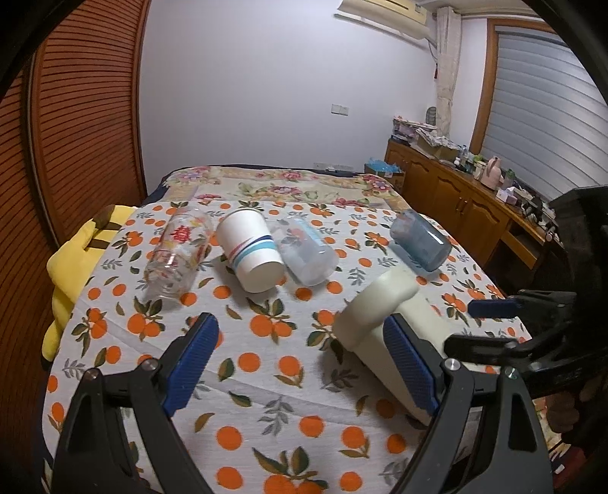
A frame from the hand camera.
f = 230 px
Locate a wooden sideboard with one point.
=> column 456, row 201
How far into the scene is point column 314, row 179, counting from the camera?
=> around 1.34 m
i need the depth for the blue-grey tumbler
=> around 0.33 m
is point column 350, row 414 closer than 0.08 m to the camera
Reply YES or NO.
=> NO
